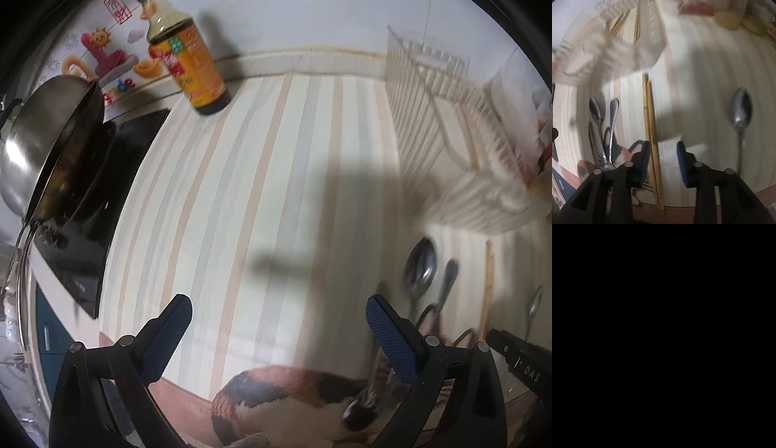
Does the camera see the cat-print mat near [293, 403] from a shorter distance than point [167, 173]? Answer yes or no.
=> Yes
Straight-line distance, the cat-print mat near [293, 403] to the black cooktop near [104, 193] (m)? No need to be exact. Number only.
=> 0.41
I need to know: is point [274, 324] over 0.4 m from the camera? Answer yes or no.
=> No
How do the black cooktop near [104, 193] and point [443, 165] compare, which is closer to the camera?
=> point [443, 165]
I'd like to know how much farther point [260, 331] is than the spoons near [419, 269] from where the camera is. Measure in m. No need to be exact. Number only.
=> 0.03
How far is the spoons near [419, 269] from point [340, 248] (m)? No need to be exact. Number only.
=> 0.08
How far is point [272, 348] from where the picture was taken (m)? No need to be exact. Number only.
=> 0.17
